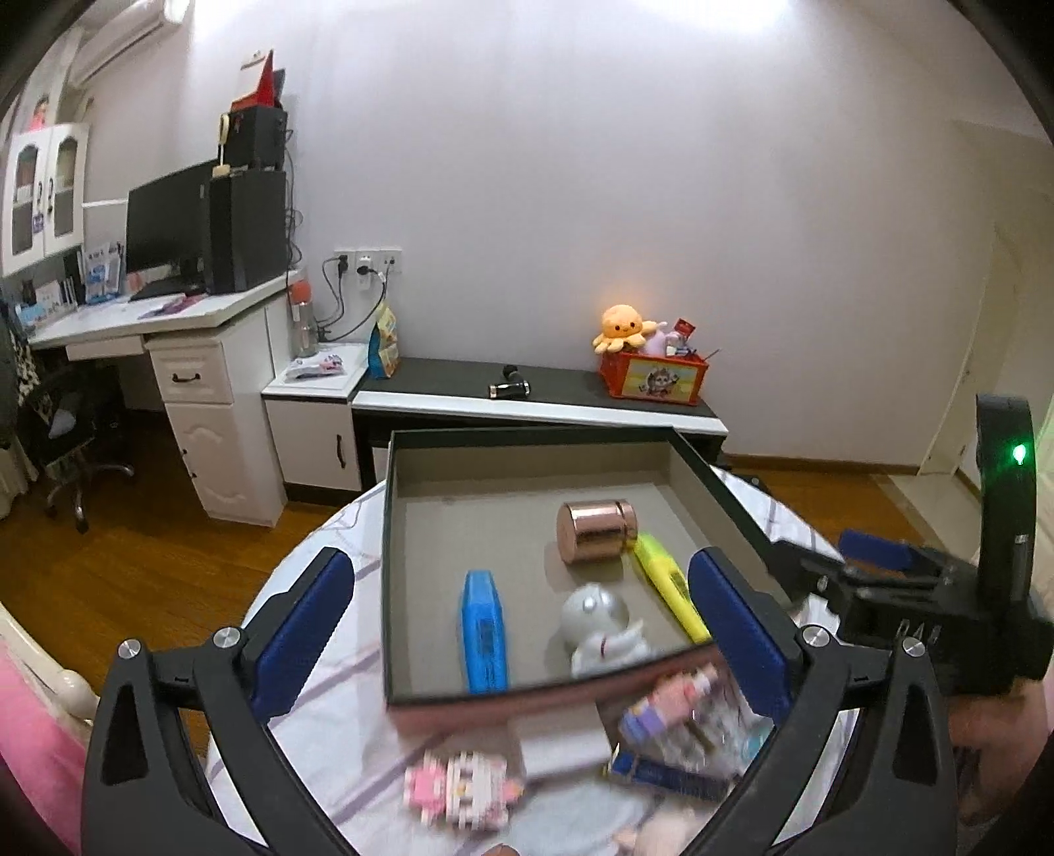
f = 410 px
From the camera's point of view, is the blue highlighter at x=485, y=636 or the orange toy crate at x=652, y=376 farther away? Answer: the orange toy crate
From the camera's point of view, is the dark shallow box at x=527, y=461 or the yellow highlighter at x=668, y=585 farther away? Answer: the dark shallow box
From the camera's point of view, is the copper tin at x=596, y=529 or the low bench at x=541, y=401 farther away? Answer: the low bench
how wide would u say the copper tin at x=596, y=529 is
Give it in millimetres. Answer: 61 millimetres
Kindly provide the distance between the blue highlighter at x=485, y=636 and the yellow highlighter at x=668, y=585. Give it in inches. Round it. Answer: 6 inches
